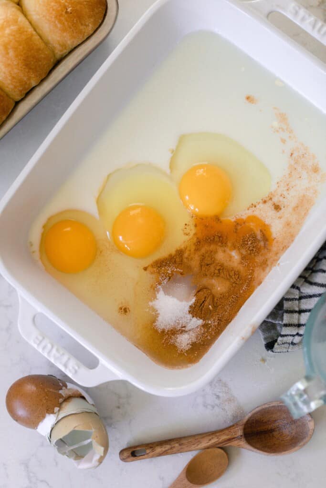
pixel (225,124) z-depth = 582 millimeters
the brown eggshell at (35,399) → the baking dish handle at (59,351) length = 45 millimeters
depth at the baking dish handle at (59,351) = 529 millimeters
